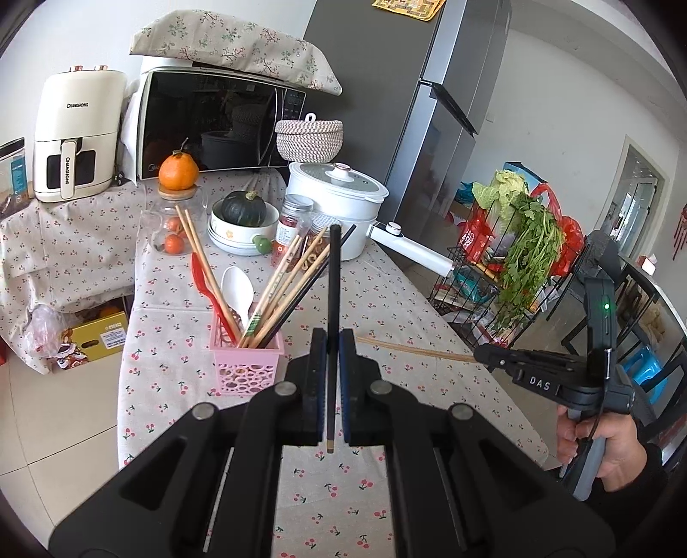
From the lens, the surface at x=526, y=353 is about 215 mm away.
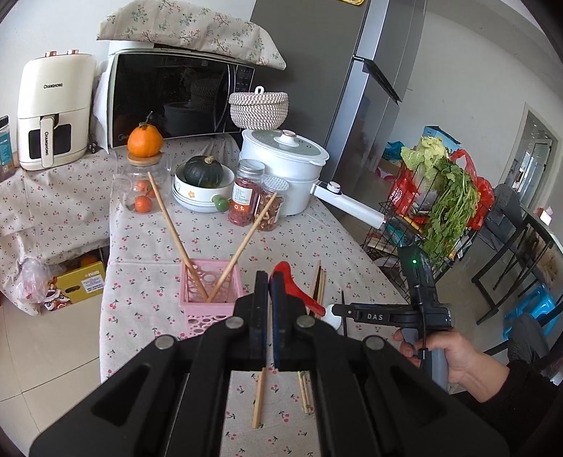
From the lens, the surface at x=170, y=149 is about 588 mm away.
